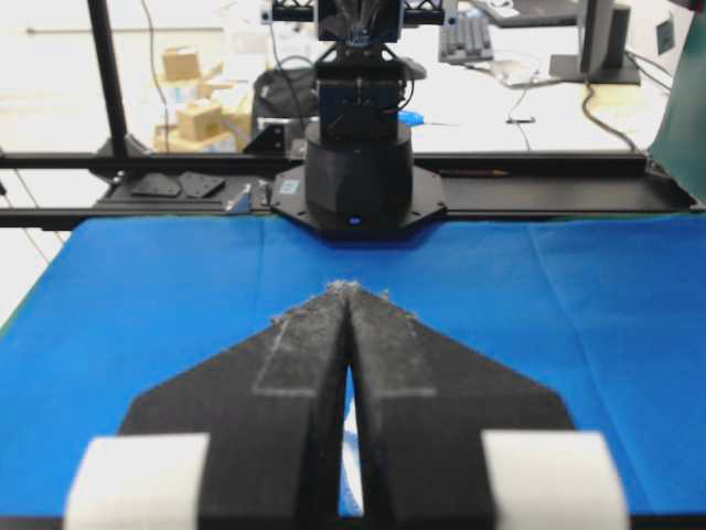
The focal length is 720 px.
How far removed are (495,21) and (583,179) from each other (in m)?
1.23

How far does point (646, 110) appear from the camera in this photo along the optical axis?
1299 mm

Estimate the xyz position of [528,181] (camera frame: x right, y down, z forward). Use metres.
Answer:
(0.225, -0.119, 0.897)

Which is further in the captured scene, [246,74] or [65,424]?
[246,74]

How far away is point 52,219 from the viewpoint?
0.83 m

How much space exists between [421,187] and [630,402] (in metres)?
0.38

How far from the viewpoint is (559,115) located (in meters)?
1.28

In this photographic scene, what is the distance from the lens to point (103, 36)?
0.91 metres

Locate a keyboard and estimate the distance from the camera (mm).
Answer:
(469, 33), 1821 mm

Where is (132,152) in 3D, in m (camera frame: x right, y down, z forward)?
(-0.291, -0.166, 0.964)

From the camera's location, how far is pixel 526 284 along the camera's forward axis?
69.1 centimetres

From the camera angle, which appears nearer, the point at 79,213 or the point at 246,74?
the point at 79,213

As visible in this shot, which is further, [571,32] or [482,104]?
[571,32]

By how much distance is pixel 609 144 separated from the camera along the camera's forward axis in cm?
115.6

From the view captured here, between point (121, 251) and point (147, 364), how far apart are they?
20.2cm

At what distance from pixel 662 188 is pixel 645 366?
38.0cm

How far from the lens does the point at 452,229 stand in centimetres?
78.6

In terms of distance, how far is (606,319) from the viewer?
0.64 meters
